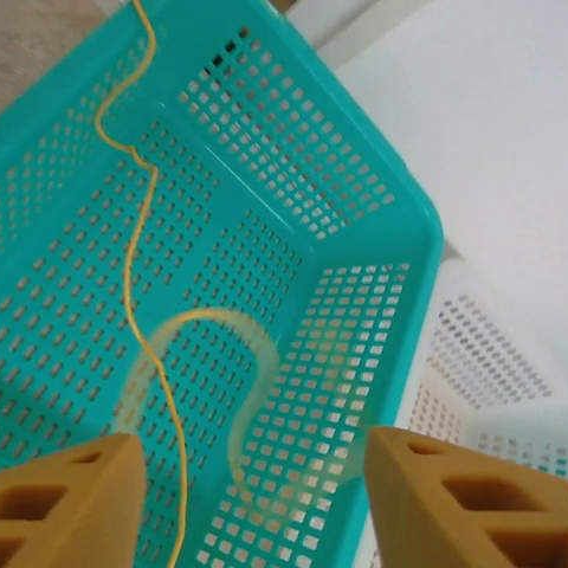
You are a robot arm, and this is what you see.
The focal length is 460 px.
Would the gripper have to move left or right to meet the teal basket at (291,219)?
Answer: Should be right.
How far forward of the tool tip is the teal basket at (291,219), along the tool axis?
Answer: Approximately 12.1 inches.
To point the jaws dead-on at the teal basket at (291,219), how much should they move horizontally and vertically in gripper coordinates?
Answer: Move 1.4 inches right and 2.1 inches down.
